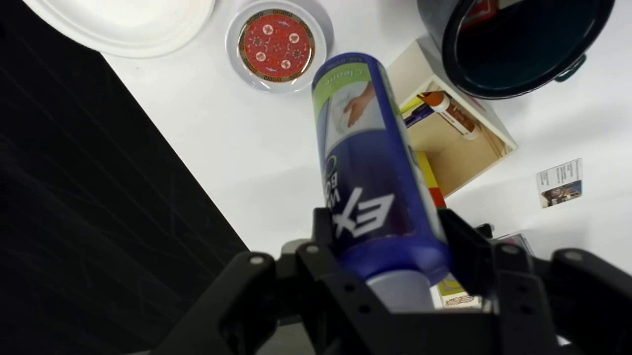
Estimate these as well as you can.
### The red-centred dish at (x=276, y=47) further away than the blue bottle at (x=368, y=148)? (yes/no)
Yes.

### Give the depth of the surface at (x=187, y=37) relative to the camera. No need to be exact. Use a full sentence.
The depth of the surface at (x=187, y=37) is 30 cm.

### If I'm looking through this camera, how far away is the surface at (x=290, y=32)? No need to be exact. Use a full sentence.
The surface at (x=290, y=32) has a depth from the camera of 30 cm.

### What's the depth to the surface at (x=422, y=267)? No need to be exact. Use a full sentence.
The surface at (x=422, y=267) lies at roughly 14 cm from the camera.

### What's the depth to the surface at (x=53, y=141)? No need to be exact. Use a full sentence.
The camera is separated from the surface at (x=53, y=141) by 130 cm.

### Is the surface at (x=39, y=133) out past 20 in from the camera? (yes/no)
Yes.

